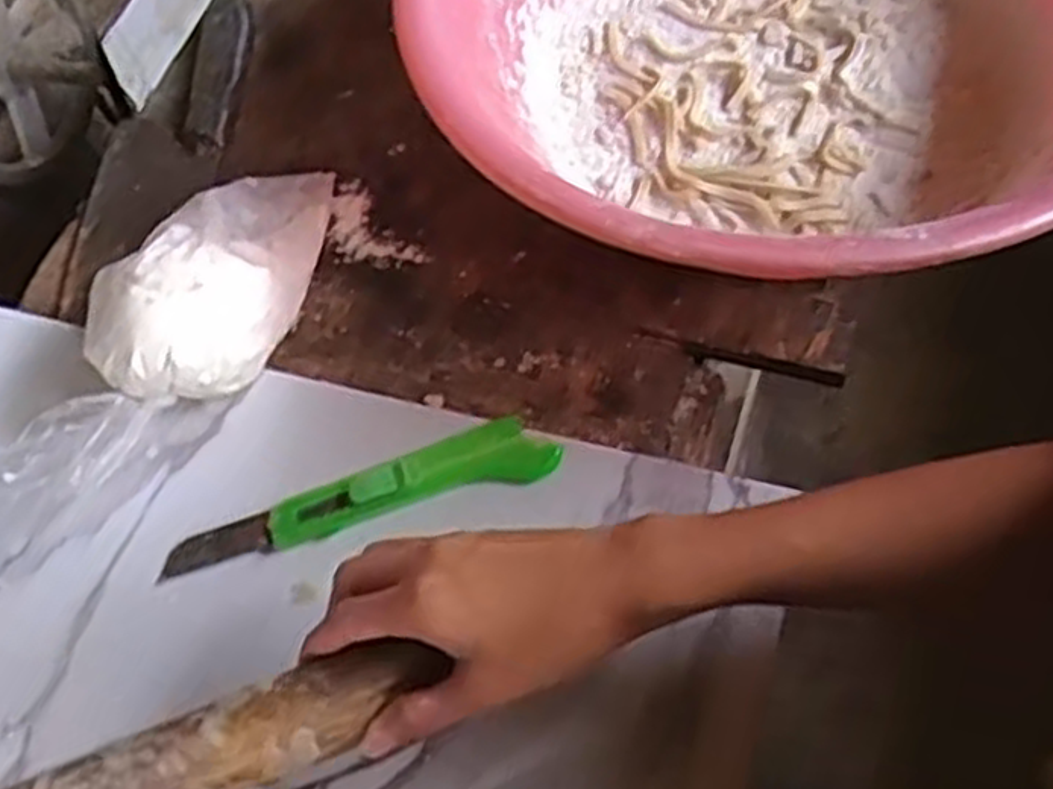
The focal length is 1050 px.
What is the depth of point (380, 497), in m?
0.51
